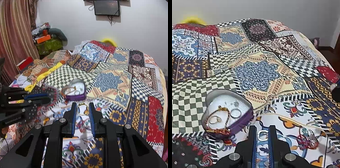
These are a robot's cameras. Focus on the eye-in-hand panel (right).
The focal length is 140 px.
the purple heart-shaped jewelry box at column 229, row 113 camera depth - 26 cm
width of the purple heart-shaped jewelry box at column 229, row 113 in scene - 9 cm
